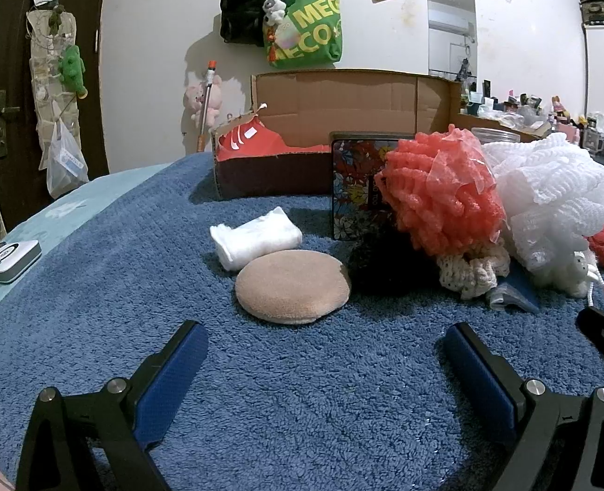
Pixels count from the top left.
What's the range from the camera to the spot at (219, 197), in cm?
26.3 centimetres.

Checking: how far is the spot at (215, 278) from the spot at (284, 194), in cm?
13.4 centimetres.

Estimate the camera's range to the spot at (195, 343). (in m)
0.096 metres.

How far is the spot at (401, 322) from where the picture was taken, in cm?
11.3 centimetres.

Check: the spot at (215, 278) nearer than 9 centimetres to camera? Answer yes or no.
No.

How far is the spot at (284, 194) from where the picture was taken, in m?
0.262 metres.

